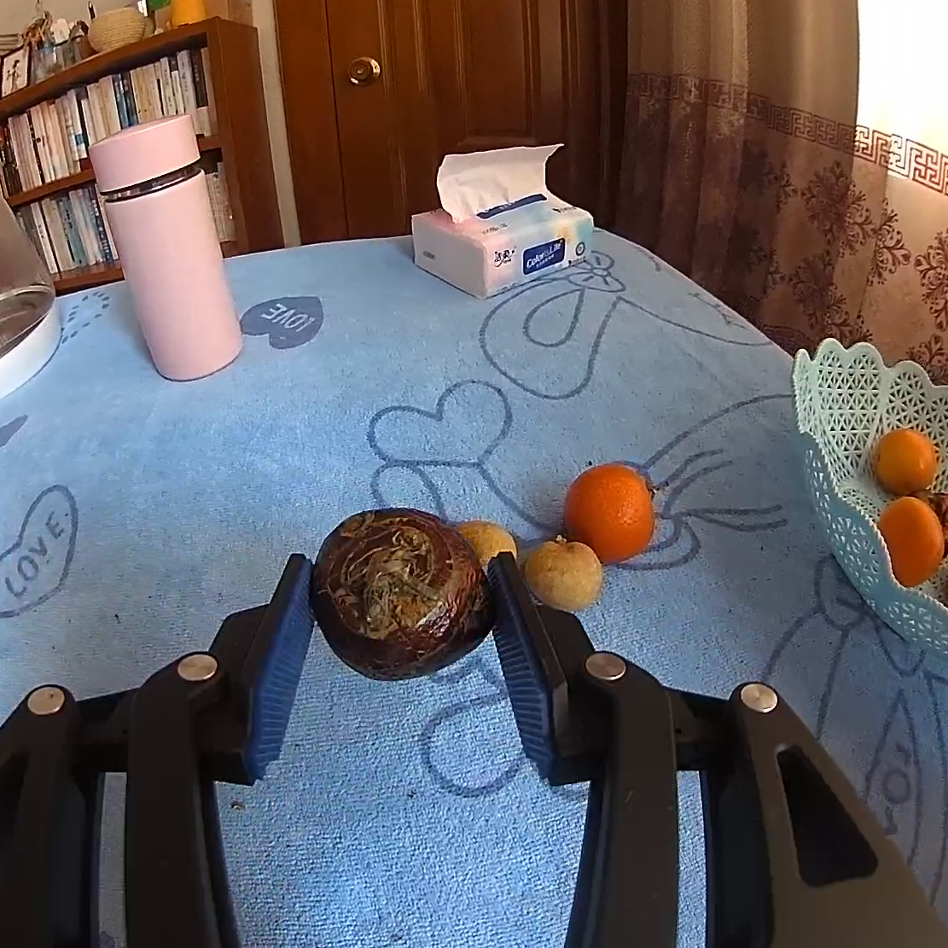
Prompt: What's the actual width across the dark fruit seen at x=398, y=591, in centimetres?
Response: 3.8

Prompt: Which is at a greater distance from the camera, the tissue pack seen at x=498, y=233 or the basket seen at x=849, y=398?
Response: tissue pack

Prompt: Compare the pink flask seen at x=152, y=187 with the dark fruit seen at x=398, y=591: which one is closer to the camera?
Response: dark fruit

